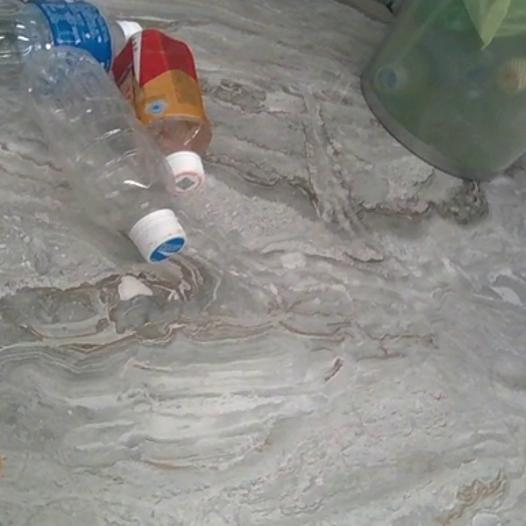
How is the orange-brown bottle positioned relative to the gripper's fingertips? Answer with x, y, z in mm, where the camera axes are x right, y down, z forward. (-74, -169, 301)
the fingertips are the origin. camera axes are x right, y down, z forward. where is the blue label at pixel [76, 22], in mm? (-130, -201, 291)
